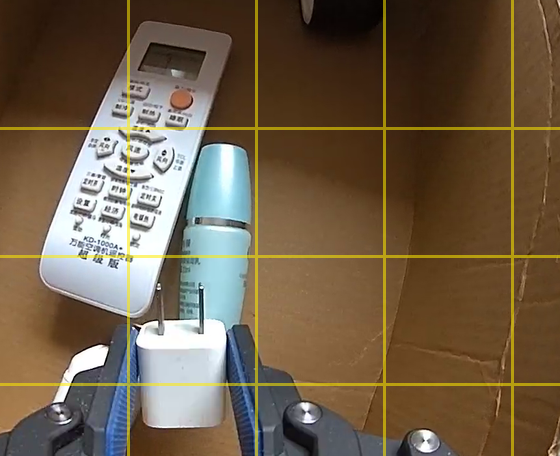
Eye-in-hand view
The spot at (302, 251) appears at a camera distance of 17 cm.
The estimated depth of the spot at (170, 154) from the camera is 15 cm.
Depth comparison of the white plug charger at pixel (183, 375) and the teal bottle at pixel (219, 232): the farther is the teal bottle.
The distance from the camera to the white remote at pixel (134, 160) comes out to 15 cm.
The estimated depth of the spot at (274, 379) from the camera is 10 cm.
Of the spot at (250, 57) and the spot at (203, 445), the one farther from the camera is the spot at (250, 57).
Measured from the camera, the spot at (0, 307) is 15 cm away.
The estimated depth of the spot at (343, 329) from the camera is 17 cm.
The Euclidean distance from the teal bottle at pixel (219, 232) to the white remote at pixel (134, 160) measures 4 cm.
